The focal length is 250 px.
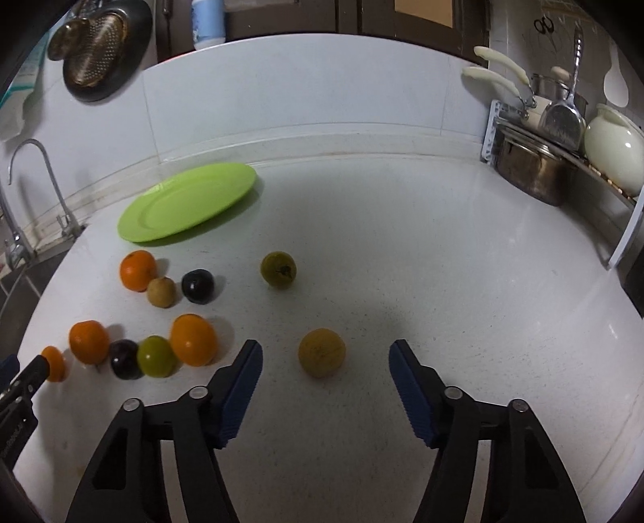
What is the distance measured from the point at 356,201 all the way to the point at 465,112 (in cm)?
39.9

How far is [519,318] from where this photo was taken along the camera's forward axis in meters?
0.163

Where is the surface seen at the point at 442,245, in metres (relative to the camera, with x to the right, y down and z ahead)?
(0.119, -0.032, 0.231)

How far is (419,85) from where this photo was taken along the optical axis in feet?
1.153

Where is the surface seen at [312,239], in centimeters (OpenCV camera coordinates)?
(-1.2, -3.6, 23.7)

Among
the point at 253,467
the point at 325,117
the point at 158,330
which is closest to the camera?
the point at 253,467

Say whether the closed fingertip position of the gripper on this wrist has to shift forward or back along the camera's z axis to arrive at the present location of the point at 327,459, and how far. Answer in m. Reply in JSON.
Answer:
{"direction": "back", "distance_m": 0.024}

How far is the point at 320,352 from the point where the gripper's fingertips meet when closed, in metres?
0.006

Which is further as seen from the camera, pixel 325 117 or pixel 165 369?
pixel 325 117

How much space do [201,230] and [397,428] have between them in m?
0.269

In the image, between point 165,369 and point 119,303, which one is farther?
point 119,303

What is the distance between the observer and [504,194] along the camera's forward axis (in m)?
0.343

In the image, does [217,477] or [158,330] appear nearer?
[217,477]

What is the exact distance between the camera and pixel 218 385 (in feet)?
0.251

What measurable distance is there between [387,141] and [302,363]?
44.5 cm

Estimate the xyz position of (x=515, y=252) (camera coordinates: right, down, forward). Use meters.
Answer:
(0.222, -0.028, 0.226)

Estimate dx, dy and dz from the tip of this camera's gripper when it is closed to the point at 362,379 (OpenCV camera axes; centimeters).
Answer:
(2.1, 2.5, 1.0)

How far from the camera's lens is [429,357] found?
5.80 inches

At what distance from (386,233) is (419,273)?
0.062 m

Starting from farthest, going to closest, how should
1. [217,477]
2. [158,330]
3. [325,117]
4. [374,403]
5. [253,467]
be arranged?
[325,117] > [158,330] > [374,403] > [253,467] > [217,477]

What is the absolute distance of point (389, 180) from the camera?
34.0 cm

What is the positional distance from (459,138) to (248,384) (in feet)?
1.968

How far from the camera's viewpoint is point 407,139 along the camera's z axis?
424 mm

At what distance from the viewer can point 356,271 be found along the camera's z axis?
8.07 inches

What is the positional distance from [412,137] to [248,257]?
1.348ft

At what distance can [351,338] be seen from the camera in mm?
160

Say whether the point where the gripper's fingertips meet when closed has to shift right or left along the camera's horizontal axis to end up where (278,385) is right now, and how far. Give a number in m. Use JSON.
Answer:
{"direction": "left", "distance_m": 0.029}
